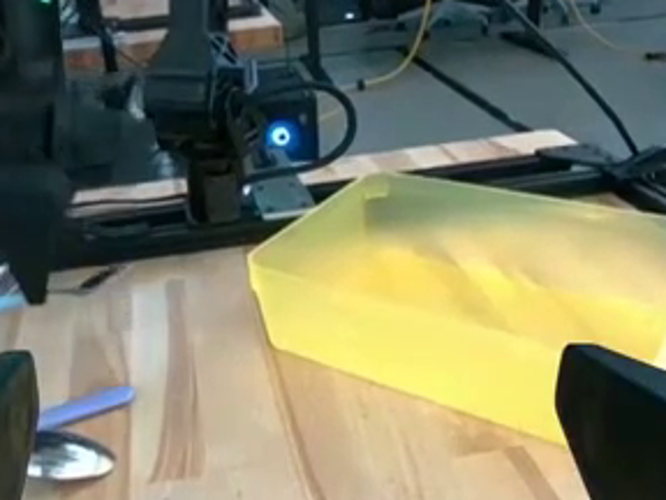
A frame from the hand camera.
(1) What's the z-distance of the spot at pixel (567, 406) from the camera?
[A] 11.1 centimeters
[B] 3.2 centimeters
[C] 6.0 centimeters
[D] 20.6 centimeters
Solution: [A]
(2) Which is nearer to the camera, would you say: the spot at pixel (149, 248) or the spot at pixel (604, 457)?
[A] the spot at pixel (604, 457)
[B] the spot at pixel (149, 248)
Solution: [A]
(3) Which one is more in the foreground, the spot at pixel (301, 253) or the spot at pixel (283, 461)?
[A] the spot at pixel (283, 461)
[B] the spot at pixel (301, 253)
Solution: [A]
